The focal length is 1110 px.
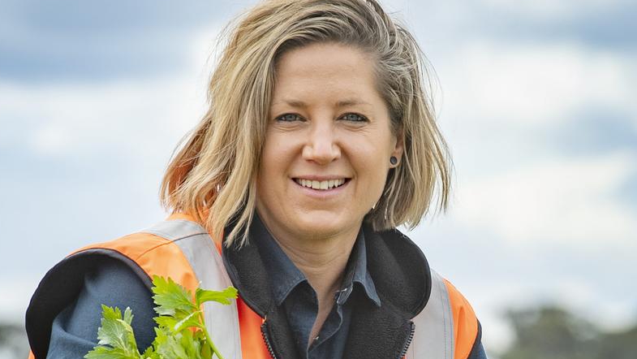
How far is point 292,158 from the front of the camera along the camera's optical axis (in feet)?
11.8

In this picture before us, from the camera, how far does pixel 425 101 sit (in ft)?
13.4

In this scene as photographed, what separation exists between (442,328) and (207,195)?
1003 mm

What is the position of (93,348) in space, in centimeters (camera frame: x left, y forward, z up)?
(65, 317, -48)

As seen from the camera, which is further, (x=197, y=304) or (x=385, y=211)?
(x=385, y=211)

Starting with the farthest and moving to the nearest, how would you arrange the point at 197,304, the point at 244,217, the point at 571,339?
the point at 571,339 → the point at 244,217 → the point at 197,304

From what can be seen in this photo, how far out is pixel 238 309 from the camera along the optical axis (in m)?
3.59

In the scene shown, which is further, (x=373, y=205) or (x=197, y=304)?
(x=373, y=205)

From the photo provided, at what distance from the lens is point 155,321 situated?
3.07 meters

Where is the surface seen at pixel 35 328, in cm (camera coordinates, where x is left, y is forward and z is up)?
(88, 342, -46)

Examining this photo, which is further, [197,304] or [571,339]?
[571,339]

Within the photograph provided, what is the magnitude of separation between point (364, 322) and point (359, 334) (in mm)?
48

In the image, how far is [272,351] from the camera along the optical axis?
3.54 m

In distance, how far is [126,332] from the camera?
10.1 ft

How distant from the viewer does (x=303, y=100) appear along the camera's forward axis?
3.57 metres

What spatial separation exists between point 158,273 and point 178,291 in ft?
0.88

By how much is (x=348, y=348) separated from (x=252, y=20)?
3.82 feet

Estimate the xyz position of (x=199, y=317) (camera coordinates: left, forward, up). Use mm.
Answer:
(338, 3133, -389)

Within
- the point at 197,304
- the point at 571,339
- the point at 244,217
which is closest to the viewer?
the point at 197,304

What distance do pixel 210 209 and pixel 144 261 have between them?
46 cm

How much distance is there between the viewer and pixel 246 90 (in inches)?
141

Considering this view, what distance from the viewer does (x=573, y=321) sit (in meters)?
56.4

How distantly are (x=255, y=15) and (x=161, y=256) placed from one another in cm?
92
